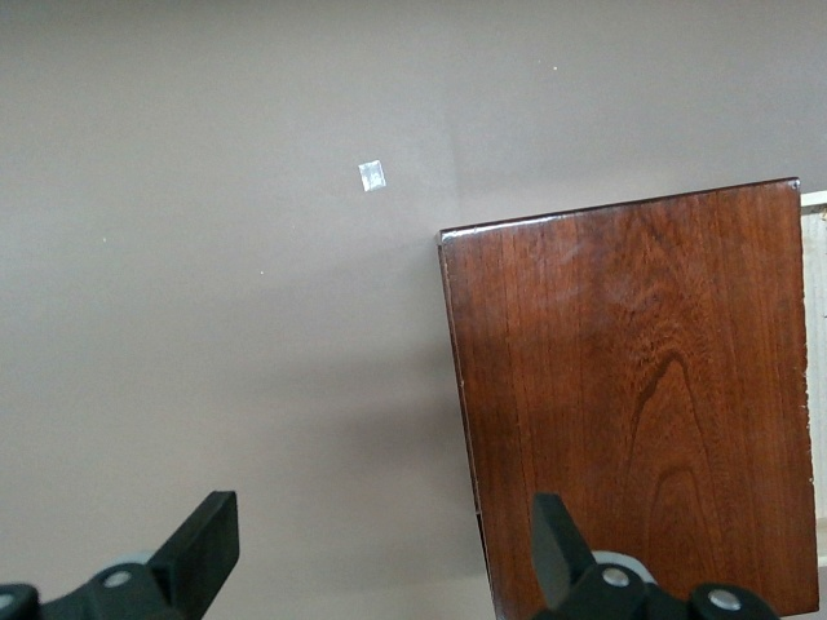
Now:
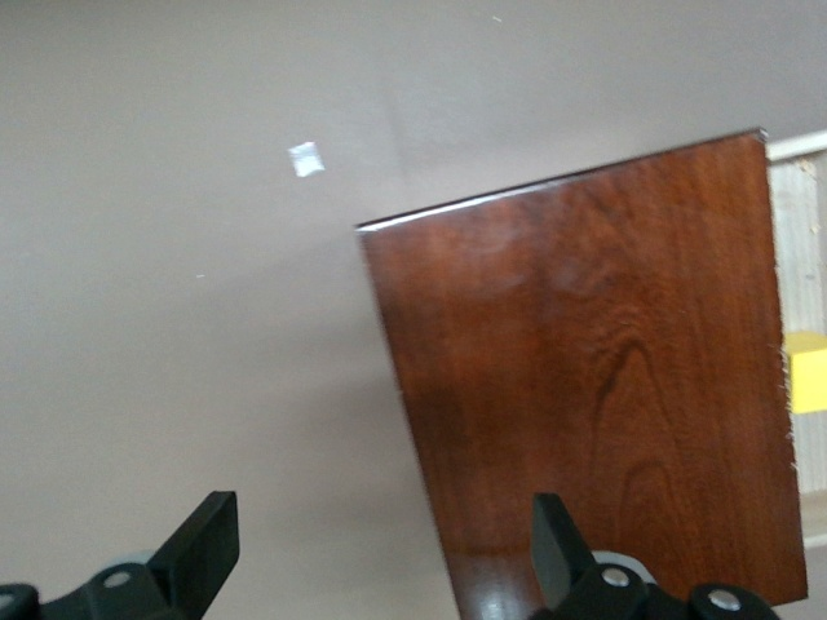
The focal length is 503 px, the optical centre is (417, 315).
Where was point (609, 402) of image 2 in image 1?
[648, 407]
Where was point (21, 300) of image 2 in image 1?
[93, 281]
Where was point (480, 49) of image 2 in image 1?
[538, 92]
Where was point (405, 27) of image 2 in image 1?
[473, 68]
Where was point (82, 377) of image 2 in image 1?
[138, 358]
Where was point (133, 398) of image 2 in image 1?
[184, 382]
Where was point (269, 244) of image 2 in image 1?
[329, 249]
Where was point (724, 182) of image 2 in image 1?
[761, 220]
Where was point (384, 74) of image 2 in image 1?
[450, 106]
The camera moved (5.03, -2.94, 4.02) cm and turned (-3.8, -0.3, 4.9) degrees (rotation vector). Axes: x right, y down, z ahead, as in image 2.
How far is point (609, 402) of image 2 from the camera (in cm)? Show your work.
Match in image 1: (648, 407)
Lens distortion: small
Without the rotation = (648, 407) rotated by (3.8, 0.3, -4.9) degrees = (655, 353)
Parallax in y = 353 - 402 = -49 px
Pixels from centre = 353 - 315 = 38 px
Depth = (focal length * move down - pixels from centre * move ahead) / parallax = (503 * (-2.94) - 38 * 4.02) / (-49) = (-1478.82 - 152.76) / (-49) = -1631.58 / (-49) = 33.3 cm
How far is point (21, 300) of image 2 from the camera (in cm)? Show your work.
Match in image 1: (93, 281)
Lens distortion: small
Without the rotation = (93, 281) rotated by (3.8, 0.3, -4.9) degrees = (92, 275)
Parallax in x = 92 - 21 = 71 px
Pixels from centre = 92 - 417 = -325 px
Depth = (focal length * move right - pixels from centre * move ahead) / parallax = (503 * 5.03 - (-325) * 4.02) / 71 = (2530.09 - (-1306.5)) / 71 = 3836.59 / 71 = 54.0 cm
